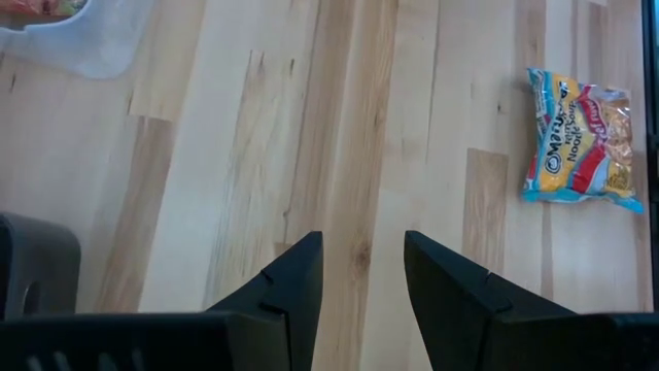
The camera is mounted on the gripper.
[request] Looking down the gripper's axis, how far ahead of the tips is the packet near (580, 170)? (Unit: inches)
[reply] Approx. 8.3 inches.
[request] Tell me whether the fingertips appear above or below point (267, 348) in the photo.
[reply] In the photo, the fingertips are above point (267, 348).
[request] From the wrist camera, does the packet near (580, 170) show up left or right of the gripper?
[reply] Right, as far as I can tell.
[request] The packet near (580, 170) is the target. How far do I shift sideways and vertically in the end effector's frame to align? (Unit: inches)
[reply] Move 9.0 inches right and 1.5 inches down.
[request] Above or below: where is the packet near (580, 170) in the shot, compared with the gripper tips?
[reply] The packet near (580, 170) appears above the gripper tips in the shot.
